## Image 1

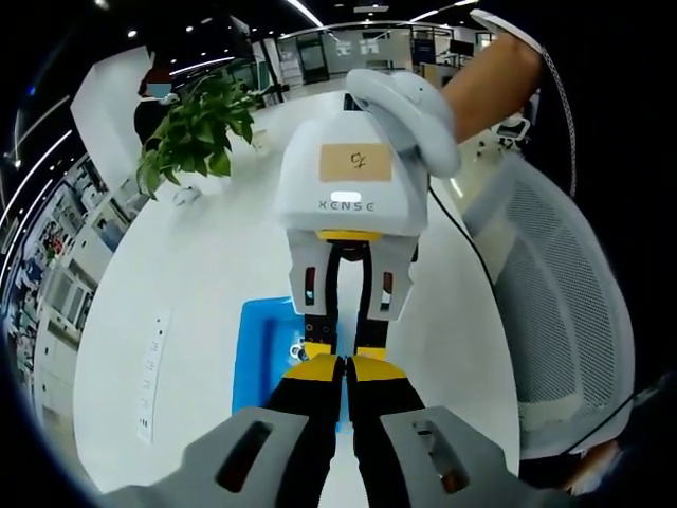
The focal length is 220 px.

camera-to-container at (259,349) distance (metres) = 0.27
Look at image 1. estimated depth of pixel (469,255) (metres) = 0.32
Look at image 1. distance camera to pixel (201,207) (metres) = 0.56
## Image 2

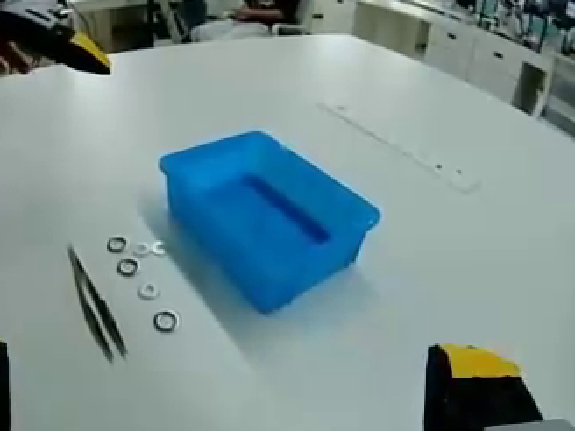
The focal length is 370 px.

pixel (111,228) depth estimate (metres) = 0.31
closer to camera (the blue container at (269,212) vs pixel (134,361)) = pixel (134,361)
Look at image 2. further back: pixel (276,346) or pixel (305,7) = pixel (305,7)
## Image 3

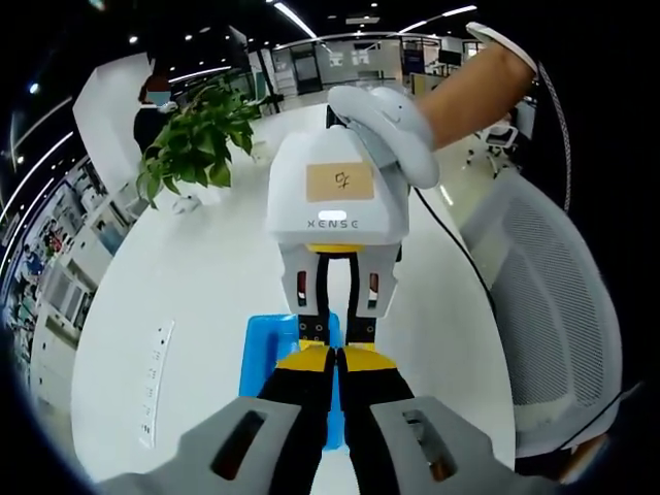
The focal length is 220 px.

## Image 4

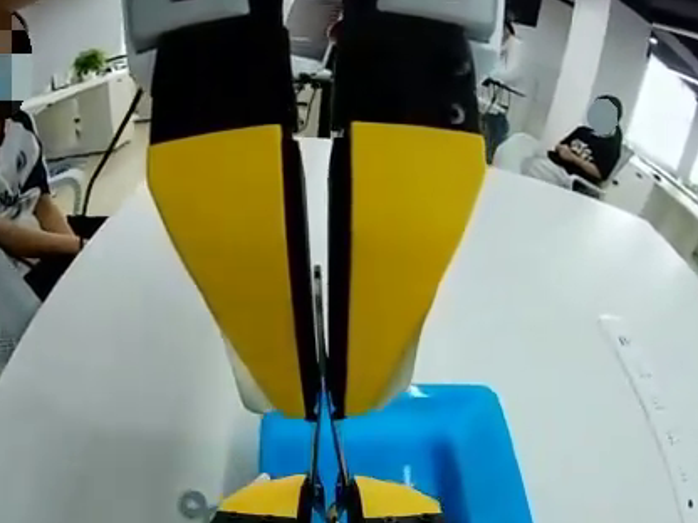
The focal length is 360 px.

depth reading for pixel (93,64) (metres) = 2.38
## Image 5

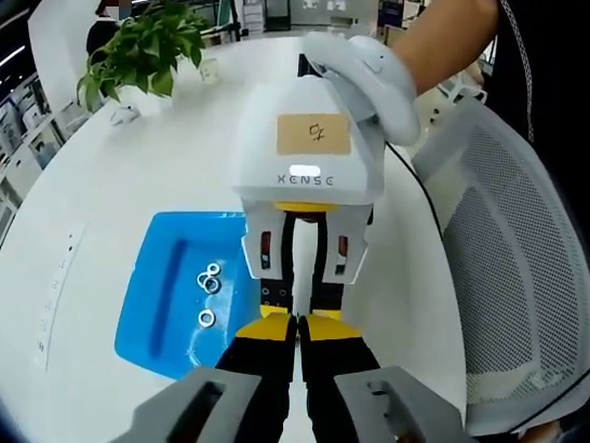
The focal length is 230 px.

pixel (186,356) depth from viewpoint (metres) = 0.18
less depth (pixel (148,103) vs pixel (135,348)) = pixel (135,348)
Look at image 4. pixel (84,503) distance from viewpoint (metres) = 0.12
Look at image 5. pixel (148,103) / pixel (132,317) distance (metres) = 0.59
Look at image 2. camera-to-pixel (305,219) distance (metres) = 0.36
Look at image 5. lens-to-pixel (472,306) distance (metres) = 0.22
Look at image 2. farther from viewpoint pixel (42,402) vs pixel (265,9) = pixel (265,9)
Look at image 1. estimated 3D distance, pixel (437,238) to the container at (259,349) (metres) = 0.33
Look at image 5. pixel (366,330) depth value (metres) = 0.20
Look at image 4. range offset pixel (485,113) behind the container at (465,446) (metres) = 1.88
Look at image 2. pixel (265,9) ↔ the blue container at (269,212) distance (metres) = 2.28
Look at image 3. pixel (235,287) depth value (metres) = 0.37
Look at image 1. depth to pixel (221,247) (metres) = 0.43
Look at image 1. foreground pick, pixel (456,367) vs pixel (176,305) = pixel (456,367)
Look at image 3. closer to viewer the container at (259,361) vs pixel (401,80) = container at (259,361)
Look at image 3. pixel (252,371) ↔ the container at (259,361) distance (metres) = 0.02
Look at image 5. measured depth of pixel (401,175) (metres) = 0.33
